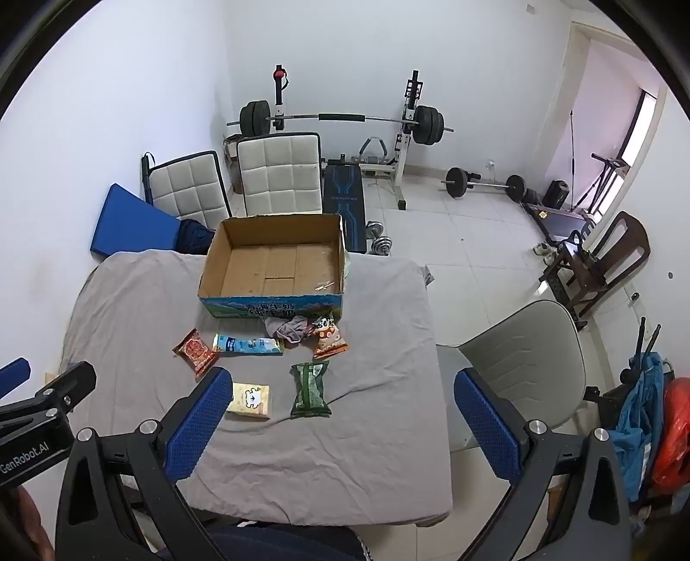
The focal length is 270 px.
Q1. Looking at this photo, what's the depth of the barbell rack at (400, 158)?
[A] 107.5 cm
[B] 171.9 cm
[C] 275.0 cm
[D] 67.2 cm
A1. B

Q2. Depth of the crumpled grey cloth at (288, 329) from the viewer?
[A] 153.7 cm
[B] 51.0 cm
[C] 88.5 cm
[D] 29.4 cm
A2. B

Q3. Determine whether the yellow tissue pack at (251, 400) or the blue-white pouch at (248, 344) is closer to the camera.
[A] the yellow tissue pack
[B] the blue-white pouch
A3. A

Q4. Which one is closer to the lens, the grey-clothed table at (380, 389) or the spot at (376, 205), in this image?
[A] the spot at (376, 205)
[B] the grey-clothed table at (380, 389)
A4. B

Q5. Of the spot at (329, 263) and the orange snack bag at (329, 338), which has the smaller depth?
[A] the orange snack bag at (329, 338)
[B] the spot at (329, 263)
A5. A

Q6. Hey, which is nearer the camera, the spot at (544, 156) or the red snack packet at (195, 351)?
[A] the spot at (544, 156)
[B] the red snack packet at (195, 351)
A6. B

